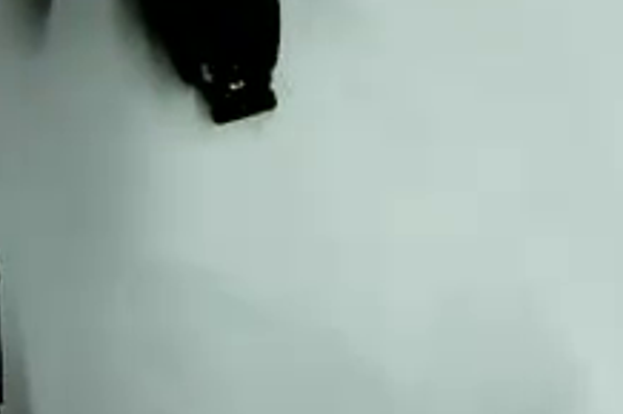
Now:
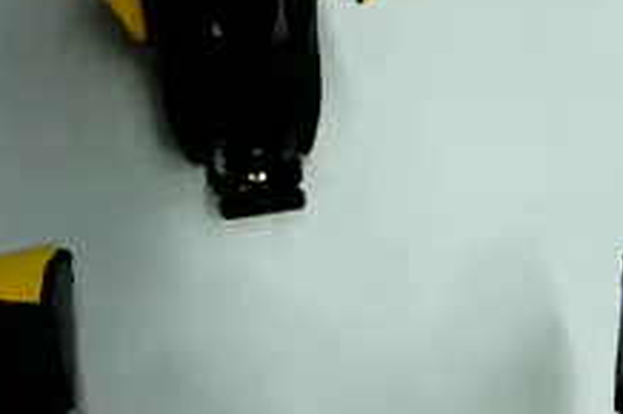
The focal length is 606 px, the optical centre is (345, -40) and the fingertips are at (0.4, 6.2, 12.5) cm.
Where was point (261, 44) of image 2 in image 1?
out of view
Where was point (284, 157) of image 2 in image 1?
[258, 72]
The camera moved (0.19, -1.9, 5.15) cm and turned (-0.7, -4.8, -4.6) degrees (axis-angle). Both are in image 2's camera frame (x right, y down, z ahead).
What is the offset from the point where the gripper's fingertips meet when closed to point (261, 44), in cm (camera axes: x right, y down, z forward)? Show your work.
Same point in image 1: out of view, so can't triangulate
Estimated depth ≈ 15.2 cm
Right of the camera = (x − centre x) × depth ÷ focal length = (261 − 345) × 15.2 ÷ 606 = -2.1 cm
Down from the camera = (y − centre y) × depth ÷ focal length = (44 − (-40)) × 15.2 ÷ 606 = 2.1 cm
From the fingertips = (right, down, depth) − fingertips = (-2.1, 2.1, 15.2) − (0.4, 6.2, 12.5) = (-2.5, -4.1, 2.7) cm
Would closing now pinch that exact spot? no
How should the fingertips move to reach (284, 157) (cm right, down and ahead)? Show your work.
Same point in image 1: (258, 72)
Lens distortion: small
With the camera's turn undone = (258, 72) rotated by (0.7, 4.8, 4.6) degrees = (301, 58)
Parallax in y = 58 − 157 = -99 px
Pixels from centre = 58 − (-40) = 98 px
Depth = (focal length × move down − pixels from centre × move ahead) ÷ parallax = (606 × (-1.9) − 98 × 5.15) ÷ (-99) = (-1151.4 − 504.7) ÷ (-99) = -1656.1 ÷ (-99) = 16.7 cm
Right of the camera ≈ -1.8 cm
Down from the camera ≈ 5.7 cm
From the fingertips = (right, down, depth) − fingertips = (-1.8, 5.7, 16.7) − (0.4, 6.2, 12.5) = (-2.2, -0.5, 4.2) cm
Would closing now pinch that exact spot? no
